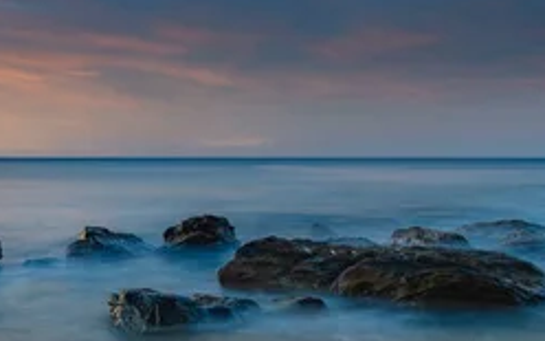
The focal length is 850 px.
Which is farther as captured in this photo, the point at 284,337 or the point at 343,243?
the point at 343,243

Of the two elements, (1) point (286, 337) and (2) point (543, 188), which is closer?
(1) point (286, 337)

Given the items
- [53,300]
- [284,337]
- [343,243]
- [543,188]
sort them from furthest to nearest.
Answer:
[543,188] → [343,243] → [53,300] → [284,337]

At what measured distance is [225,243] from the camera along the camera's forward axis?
25968 millimetres

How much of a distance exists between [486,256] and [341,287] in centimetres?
320

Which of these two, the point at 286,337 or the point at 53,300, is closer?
the point at 286,337

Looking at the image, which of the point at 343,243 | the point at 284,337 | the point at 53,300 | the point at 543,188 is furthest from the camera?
the point at 543,188

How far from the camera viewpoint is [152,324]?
1305 cm

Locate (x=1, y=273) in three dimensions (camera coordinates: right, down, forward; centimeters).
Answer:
(-646, 248, 1974)

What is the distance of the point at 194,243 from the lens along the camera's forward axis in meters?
25.0

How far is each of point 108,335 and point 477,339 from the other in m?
5.43

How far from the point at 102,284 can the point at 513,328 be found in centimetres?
860

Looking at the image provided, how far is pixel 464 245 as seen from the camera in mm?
23981

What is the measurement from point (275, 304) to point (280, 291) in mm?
1415

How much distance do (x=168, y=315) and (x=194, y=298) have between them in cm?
125

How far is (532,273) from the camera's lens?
55.5ft

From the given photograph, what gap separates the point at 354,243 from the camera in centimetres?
2187

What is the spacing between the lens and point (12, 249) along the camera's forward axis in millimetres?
25249

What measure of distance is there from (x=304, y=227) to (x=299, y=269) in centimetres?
1654

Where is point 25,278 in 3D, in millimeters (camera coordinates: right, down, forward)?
(-5663, 2482, 19062)

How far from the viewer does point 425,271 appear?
1592 cm

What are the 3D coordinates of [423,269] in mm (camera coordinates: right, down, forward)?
(2705, 1795, 16074)

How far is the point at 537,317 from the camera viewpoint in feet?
48.1
